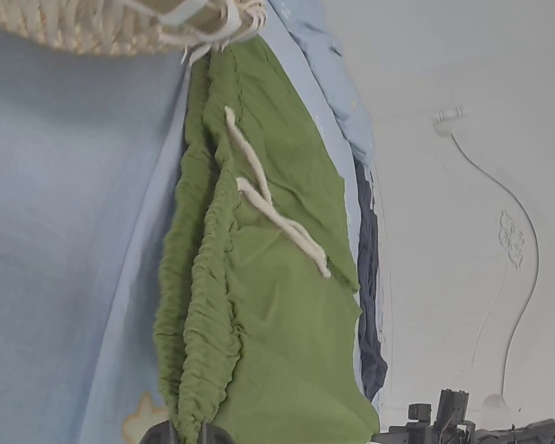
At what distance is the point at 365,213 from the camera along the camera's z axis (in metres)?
0.911

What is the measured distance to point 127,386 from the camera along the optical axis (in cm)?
10.3

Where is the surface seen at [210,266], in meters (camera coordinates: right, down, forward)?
(-0.028, 0.018, 0.117)

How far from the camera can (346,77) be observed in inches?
35.04

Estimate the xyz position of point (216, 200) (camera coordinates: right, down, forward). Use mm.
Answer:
(-30, -11, 143)

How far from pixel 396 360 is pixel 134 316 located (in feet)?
3.638

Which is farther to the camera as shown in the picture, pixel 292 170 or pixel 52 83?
pixel 292 170

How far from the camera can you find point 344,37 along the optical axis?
1.624 metres

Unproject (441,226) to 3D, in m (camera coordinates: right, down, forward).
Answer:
(0.682, -0.002, 1.171)

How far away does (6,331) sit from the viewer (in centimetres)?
6.3

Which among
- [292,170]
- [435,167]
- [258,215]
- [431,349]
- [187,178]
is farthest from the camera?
[435,167]

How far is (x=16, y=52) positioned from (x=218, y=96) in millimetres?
135

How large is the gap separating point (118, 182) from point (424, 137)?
62.33 inches

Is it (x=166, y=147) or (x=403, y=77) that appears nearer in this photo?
(x=166, y=147)

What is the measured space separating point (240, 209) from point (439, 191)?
1311 mm

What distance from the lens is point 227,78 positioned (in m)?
0.218

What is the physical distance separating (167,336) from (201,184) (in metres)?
0.087

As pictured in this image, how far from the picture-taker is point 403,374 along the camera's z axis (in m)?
0.950

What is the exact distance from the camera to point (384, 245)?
1241mm

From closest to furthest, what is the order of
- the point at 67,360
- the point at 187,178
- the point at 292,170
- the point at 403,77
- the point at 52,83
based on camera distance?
1. the point at 67,360
2. the point at 52,83
3. the point at 187,178
4. the point at 292,170
5. the point at 403,77

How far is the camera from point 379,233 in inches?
50.48

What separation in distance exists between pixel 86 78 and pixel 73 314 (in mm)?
119
